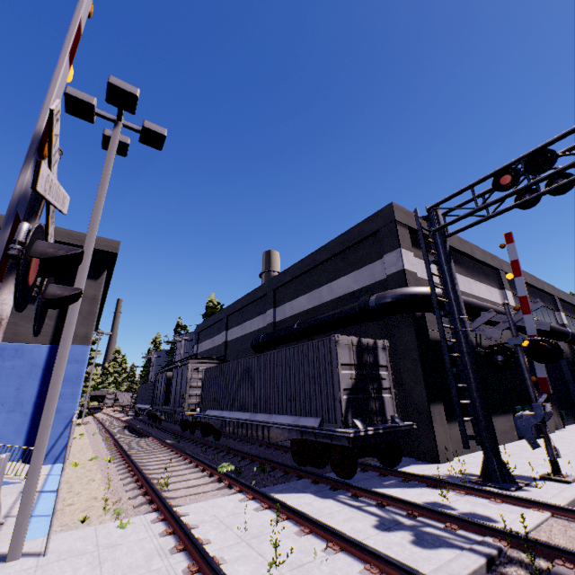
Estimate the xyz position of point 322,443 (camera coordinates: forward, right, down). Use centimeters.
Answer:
(859, 103, 466)

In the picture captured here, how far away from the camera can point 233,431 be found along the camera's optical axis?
13.3 metres

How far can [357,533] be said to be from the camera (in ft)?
17.4

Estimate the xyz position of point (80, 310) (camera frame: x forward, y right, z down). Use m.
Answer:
(14.40, -10.37, 1.15)

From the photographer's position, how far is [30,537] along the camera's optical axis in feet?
18.7

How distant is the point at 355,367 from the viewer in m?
9.06

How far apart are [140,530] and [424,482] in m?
7.10

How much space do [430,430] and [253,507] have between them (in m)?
7.10

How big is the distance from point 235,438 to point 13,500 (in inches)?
423

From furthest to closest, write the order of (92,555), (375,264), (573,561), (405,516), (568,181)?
1. (375,264)
2. (568,181)
3. (405,516)
4. (92,555)
5. (573,561)

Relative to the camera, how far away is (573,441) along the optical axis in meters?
13.5

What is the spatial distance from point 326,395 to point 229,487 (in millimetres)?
3809

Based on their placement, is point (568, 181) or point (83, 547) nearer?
point (83, 547)

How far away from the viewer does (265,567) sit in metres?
4.32

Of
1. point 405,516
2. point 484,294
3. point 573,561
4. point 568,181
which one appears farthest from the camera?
point 484,294

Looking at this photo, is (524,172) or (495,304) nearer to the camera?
(524,172)

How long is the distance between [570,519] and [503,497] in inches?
44.0

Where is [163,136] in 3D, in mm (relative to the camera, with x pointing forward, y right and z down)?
(8508, -3682, -4480)

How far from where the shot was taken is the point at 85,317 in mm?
14430

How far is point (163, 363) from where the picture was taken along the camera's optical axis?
59.7 m

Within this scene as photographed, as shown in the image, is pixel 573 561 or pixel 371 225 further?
pixel 371 225

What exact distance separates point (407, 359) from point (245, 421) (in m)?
7.25

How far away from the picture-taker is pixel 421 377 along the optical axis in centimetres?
1109
